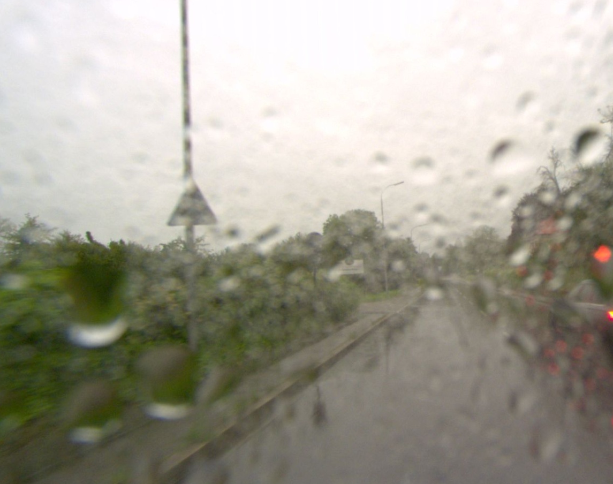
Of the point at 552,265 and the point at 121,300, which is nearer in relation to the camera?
the point at 121,300

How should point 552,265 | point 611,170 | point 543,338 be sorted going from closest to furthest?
point 543,338 < point 611,170 < point 552,265

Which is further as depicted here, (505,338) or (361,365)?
(505,338)

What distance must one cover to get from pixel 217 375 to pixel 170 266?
137 ft

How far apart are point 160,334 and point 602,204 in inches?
1024

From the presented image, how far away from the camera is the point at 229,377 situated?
338 inches

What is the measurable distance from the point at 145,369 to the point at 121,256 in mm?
48258

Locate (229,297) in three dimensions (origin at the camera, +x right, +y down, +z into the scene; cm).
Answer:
(-138, 115, 1057)

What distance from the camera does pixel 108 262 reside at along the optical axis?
174 ft

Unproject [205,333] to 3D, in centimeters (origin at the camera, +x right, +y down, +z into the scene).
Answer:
(-166, 167, 951)

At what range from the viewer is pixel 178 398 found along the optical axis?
23.8 ft

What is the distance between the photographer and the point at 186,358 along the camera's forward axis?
7.99 m

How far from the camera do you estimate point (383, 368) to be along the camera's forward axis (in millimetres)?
8891

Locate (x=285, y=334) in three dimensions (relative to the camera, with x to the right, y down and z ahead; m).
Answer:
(-0.37, 2.32, 12.56)

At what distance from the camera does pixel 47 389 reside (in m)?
5.93

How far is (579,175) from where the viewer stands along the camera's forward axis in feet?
94.5

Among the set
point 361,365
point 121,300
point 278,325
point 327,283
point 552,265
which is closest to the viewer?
point 121,300

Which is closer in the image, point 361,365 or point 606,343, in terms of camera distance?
point 606,343

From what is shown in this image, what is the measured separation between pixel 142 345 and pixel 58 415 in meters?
2.42

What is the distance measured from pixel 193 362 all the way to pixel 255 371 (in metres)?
2.69

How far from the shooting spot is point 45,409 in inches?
225

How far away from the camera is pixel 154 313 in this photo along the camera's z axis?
7.83 meters

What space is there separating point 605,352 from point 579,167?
79.0ft
